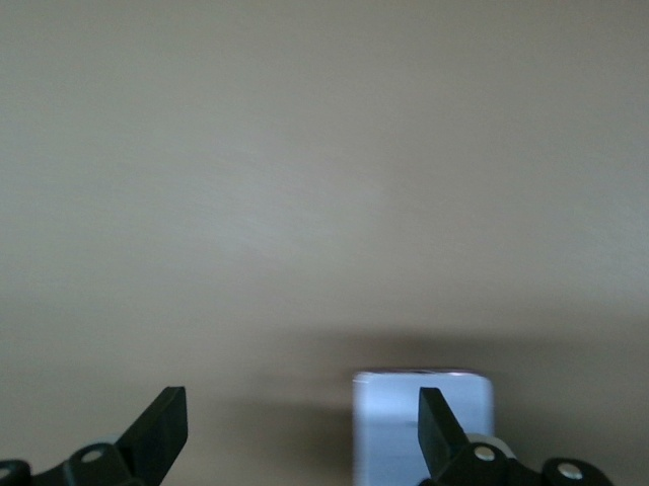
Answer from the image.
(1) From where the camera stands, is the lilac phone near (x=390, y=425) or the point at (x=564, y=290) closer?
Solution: The lilac phone near (x=390, y=425) is nearer the lens.
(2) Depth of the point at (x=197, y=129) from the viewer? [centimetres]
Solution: 25.4 centimetres, roughly.
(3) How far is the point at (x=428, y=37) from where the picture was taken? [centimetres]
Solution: Depth: 25.1 centimetres.
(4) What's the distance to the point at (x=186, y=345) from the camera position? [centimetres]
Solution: Its depth is about 24.7 centimetres.
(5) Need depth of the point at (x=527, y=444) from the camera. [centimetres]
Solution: That's 23.2 centimetres.
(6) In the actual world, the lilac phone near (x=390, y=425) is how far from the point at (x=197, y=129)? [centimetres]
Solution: Just about 21.2 centimetres.
